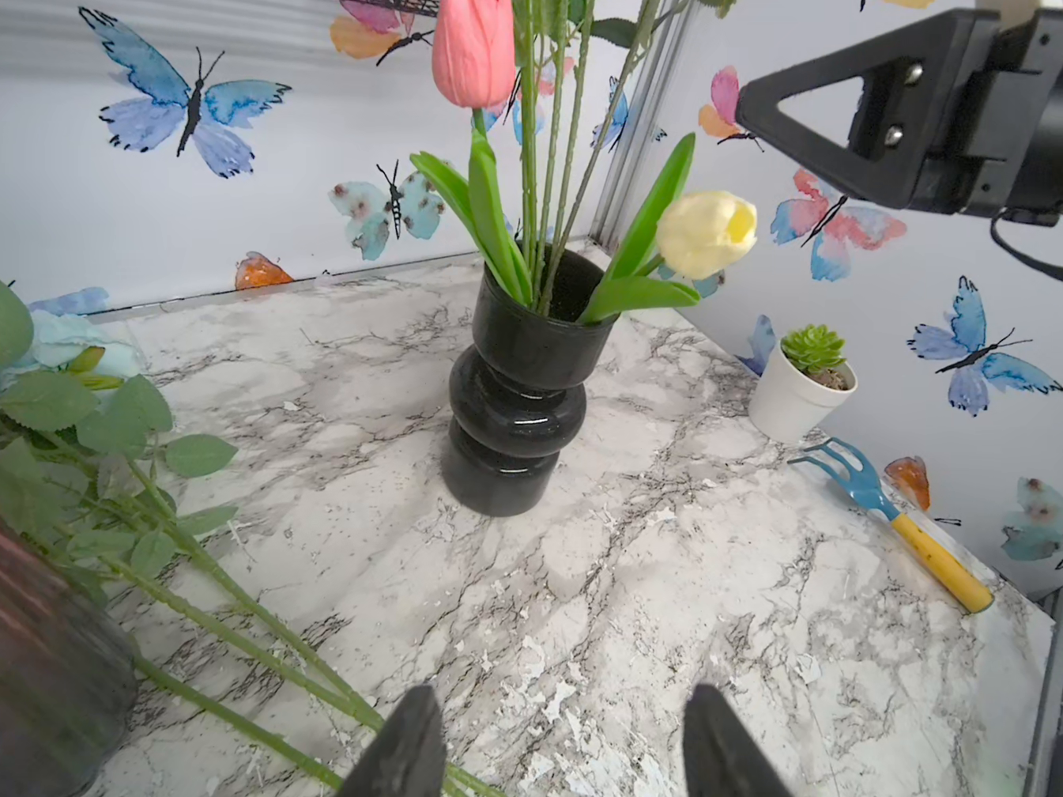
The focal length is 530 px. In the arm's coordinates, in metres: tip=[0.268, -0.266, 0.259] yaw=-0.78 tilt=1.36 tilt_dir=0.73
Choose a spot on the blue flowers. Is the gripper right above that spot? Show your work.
Blue flowers: at (126, 414)
Where the gripper would land: below the image
Offset right in the image: about -0.243 m
Offset up in the image: about 0.235 m
Image right, in the arm's axes = (cos(yaw), sin(yaw)) = (cos(-0.78), sin(-0.78)) = (0.711, -0.703)
Image up, in the arm's axes = (-sin(yaw), cos(yaw)) = (0.703, 0.711)
Move = offset right * image right + offset up * image up = -0.243 * (0.711, -0.703) + 0.235 * (0.703, 0.711) = (-0.008, 0.338) m
Target = tip + move = (0.268, -0.266) + (-0.008, 0.338) = (0.260, 0.072) m
Distance to move = sqrt((-0.008)^2 + 0.338^2) = 0.338 m
Lined up (within 0.02 m)? 0.338 >= 0.02, so no
